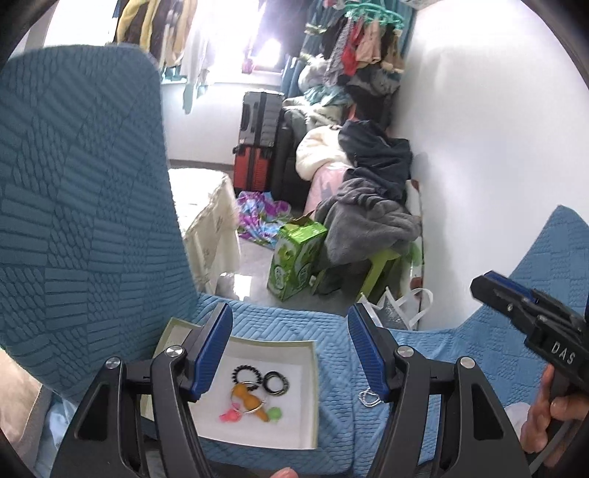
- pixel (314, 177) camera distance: 1.20 m.
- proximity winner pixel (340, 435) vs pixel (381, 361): Pixel (381, 361).
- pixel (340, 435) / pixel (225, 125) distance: 2.34 m.
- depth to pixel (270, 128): 1.38 m.
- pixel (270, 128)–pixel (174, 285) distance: 1.33 m.
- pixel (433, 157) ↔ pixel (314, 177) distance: 0.64 m.
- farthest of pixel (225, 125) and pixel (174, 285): Pixel (225, 125).
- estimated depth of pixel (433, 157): 0.86 m.
